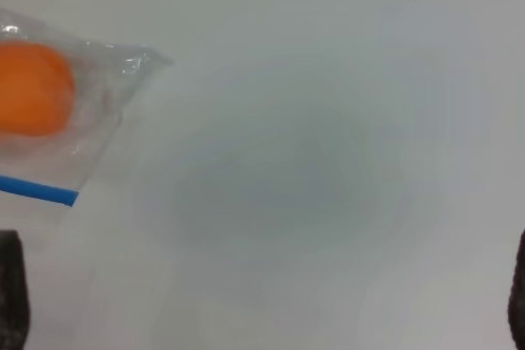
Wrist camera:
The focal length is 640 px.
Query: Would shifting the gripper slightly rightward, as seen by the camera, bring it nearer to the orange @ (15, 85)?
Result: no
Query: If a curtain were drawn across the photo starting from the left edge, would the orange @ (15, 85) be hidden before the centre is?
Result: yes
